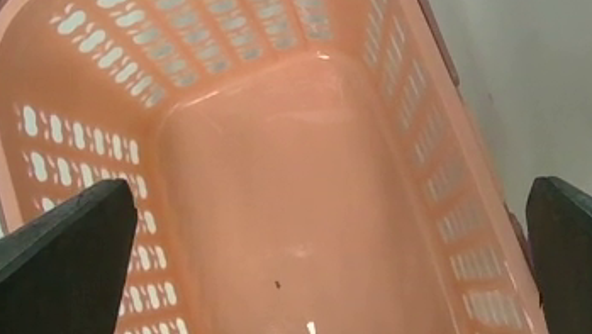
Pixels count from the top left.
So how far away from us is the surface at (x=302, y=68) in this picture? Around 47.4 cm.
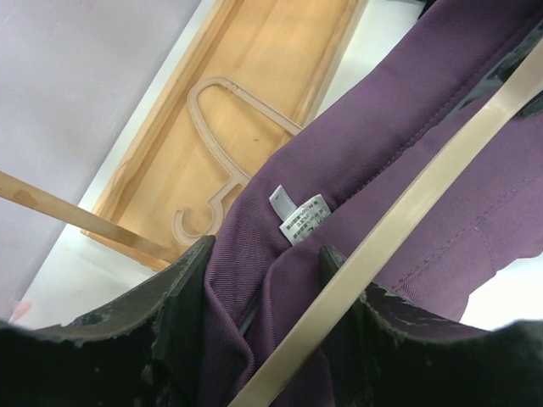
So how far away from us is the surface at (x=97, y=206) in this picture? Around 54.0 cm.
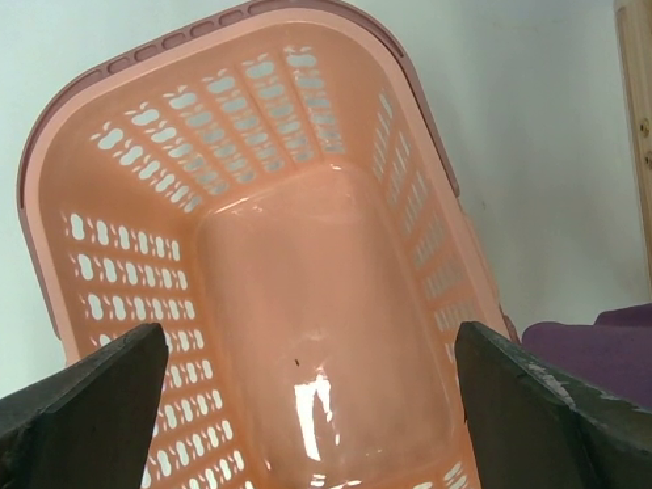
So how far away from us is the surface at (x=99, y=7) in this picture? Around 48.2 cm.
